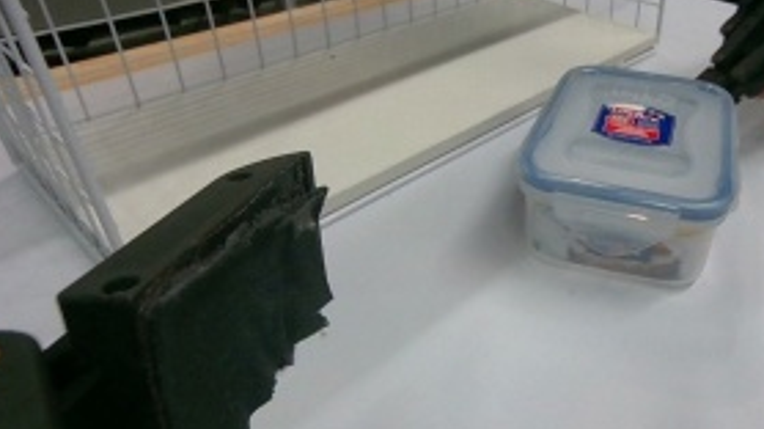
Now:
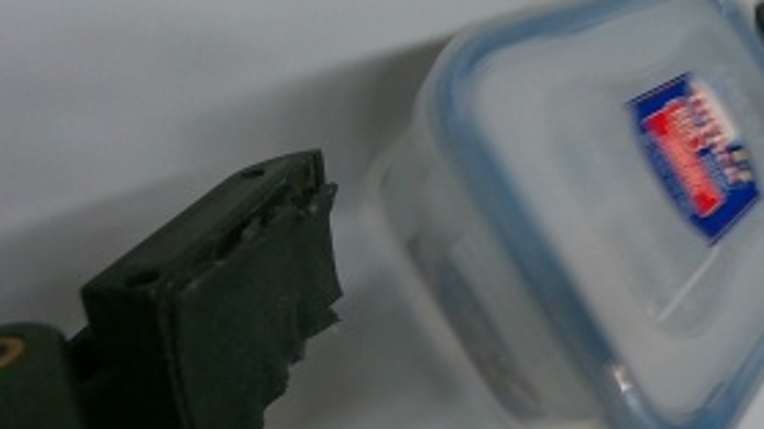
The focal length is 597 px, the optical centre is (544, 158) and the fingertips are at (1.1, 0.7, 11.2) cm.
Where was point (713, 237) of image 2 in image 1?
[667, 143]
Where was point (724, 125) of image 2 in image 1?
[635, 108]
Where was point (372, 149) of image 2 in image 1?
[519, 236]
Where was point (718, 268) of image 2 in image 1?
[679, 149]
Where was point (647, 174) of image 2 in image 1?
[622, 143]
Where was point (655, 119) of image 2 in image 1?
[607, 127]
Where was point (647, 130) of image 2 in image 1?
[607, 132]
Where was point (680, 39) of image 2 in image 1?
[589, 96]
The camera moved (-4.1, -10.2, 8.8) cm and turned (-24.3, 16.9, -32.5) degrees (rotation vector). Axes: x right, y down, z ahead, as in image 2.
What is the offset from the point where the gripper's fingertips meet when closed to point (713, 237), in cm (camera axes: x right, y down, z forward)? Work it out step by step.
In image 1: (667, 143)
Lens distortion: small
Without the rotation = (667, 143) rotated by (24.3, -16.9, 32.5) degrees = (562, -88)
Disparity in y = -88 - 237 = -325 px
Pixels from centre = -88 - 158 = -246 px
Depth = (focal length × move down - pixels from centre × move ahead) / disparity = (597 × (-10.2) - (-246) × 8.8) / (-325) = (-6089.4 - (-2164.8)) / (-325) = -3924.6 / (-325) = 12.1 cm
Right of the camera = (x - centre x) × depth / focal length = (713 - 544) × 12.1 / 597 = 3.4 cm
Down from the camera = (y - centre y) × depth / focal length = (237 - 158) × 12.1 / 597 = 1.6 cm
From the fingertips = (right, down, depth) - fingertips = (3.4, 1.6, 12.1) - (1.1, 0.7, 11.2) = (2.3, 0.9, 0.9) cm
Is that point where the fingertips would close? maybe
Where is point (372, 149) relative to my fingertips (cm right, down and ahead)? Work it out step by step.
In image 1: (519, 236)
Lens distortion: small
Without the rotation = (519, 236) rotated by (24.3, -16.9, 32.5) degrees = (370, -97)
Disparity in y = -97 - 149 = -246 px
Pixels from centre = -97 - 158 = -255 px
Depth = (focal length × move down - pixels from centre × move ahead) / disparity = (597 × (-10.2) - (-255) × 8.8) / (-246) = (-6089.4 - (-2244)) / (-246) = -3845.4 / (-246) = 15.6 cm
Right of the camera = (x - centre x) × depth / focal length = (372 - 544) × 15.6 / 597 = -4.5 cm
Down from the camera = (y - centre y) × depth / focal length = (149 - 158) × 15.6 / 597 = -0.2 cm
From the fingertips = (right, down, depth) - fingertips = (-4.5, -0.2, 15.6) - (1.1, 0.7, 11.2) = (-5.6, -0.9, 4.4) cm
Is that point where the fingertips would close? no
